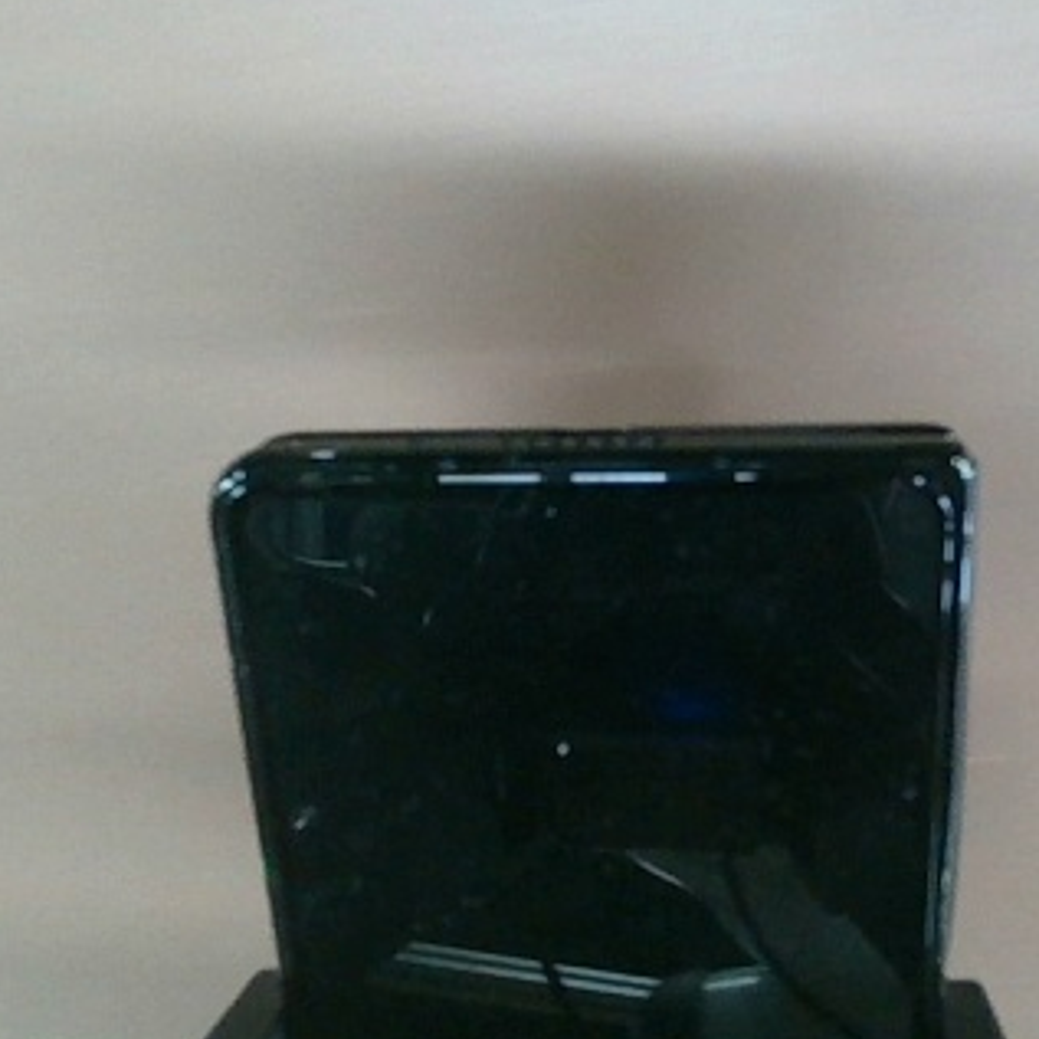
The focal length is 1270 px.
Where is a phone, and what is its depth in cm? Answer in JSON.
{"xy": [598, 706], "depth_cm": 12.5}
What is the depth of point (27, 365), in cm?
21.0
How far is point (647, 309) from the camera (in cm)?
20.9
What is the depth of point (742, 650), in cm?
12.3
